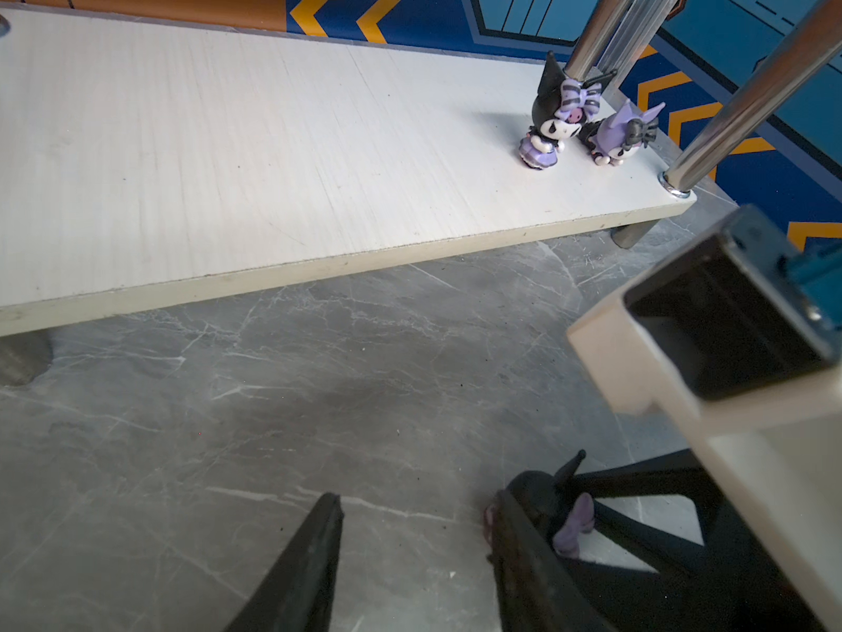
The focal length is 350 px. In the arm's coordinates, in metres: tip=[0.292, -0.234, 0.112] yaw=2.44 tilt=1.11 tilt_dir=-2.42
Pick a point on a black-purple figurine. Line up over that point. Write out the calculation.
Black-purple figurine: pixel (564, 108)
Spot straight below the gripper: (360, 541)
Gap right in the image ~ 0.091 m
Gap up in the image ~ 0.210 m
Image right, in the arm's axes = (cos(yaw), sin(yaw)) = (cos(2.44), sin(2.44)) = (-0.764, 0.645)
Image up, in the arm's axes = (-sin(yaw), cos(yaw)) = (-0.645, -0.764)
Move = gap right * image right + gap up * image up = 0.091 * (-0.764, 0.645) + 0.210 * (-0.645, -0.764) = (-0.205, -0.102) m
Target = tip + move = (0.292, -0.234) + (-0.205, -0.102) = (0.087, -0.336) m
Length of the move = sqrt((-0.205)**2 + (-0.102)**2) = 0.229 m
Lined up to begin with (within 0.02 m)? 0.229 >= 0.02, so no
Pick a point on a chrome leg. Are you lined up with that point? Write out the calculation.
Chrome leg: pixel (10, 361)
Spot straight below the gripper: (360, 541)
Gap right in the image ~ -0.165 m
Gap up in the image ~ 0.060 m
Image right, in the arm's axes = (cos(yaw), sin(yaw)) = (cos(2.44), sin(2.44)) = (-0.764, 0.645)
Image up, in the arm's axes = (-sin(yaw), cos(yaw)) = (-0.645, -0.764)
Move = gap right * image right + gap up * image up = -0.165 * (-0.764, 0.645) + 0.060 * (-0.645, -0.764) = (0.087, -0.152) m
Target = tip + move = (0.292, -0.234) + (0.087, -0.152) = (0.379, -0.386) m
Length of the move = sqrt(0.087**2 + (-0.152)**2) = 0.175 m
Lined up (within 0.02 m)? 0.175 >= 0.02, so no
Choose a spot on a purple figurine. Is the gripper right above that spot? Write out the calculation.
Purple figurine: pixel (613, 137)
Spot straight below the gripper: (360, 541)
Gap right in the image ~ 0.160 m
Gap up in the image ~ 0.248 m
Image right, in the arm's axes = (cos(yaw), sin(yaw)) = (cos(2.44), sin(2.44)) = (-0.764, 0.645)
Image up, in the arm's axes = (-sin(yaw), cos(yaw)) = (-0.645, -0.764)
Move = gap right * image right + gap up * image up = 0.160 * (-0.764, 0.645) + 0.248 * (-0.645, -0.764) = (-0.282, -0.086) m
Target = tip + move = (0.292, -0.234) + (-0.282, -0.086) = (0.010, -0.320) m
Length of the move = sqrt((-0.282)**2 + (-0.086)**2) = 0.295 m
Lined up (within 0.02 m)? 0.295 >= 0.02, so no
